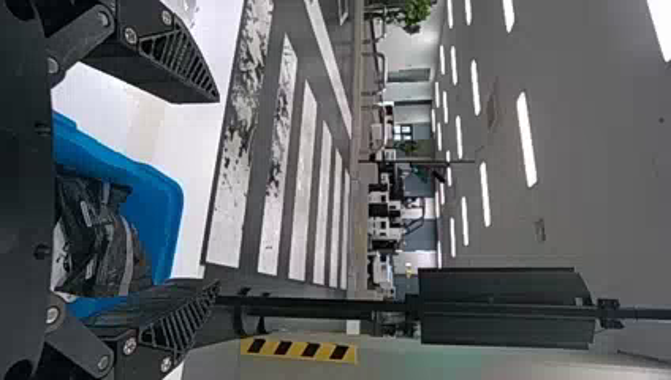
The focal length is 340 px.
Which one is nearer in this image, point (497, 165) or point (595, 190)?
point (595, 190)

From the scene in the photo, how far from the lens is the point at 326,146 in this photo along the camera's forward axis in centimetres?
496.7

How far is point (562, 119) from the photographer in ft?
11.533

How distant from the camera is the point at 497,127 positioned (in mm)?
5939

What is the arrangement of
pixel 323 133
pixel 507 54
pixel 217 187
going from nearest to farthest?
1. pixel 217 187
2. pixel 323 133
3. pixel 507 54

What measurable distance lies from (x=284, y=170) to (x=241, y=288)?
122.0cm

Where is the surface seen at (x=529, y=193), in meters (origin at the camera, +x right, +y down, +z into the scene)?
(2.453, 0.072, 4.451)

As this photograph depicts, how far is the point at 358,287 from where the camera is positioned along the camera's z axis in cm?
692.5

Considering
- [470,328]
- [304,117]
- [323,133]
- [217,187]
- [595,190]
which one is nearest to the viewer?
[470,328]

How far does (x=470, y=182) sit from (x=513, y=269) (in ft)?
22.798

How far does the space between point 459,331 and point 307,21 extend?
376.8 cm

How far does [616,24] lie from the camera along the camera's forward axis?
8.656 feet

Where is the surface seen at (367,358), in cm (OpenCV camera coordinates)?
(17.0, 107.0, 214.9)

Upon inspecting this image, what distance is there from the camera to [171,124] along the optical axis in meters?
0.531

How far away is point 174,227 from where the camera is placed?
425 mm

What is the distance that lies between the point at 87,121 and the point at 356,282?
6.907m

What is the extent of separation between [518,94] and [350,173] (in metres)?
3.338

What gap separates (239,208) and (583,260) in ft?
10.045

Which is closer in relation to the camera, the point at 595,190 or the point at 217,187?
the point at 217,187

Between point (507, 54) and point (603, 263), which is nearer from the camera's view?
point (603, 263)

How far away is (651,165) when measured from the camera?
225.6 cm

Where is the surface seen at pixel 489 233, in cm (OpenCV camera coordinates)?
(281.3, 85.4, 647.4)

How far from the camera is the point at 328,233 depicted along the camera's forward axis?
16.361ft
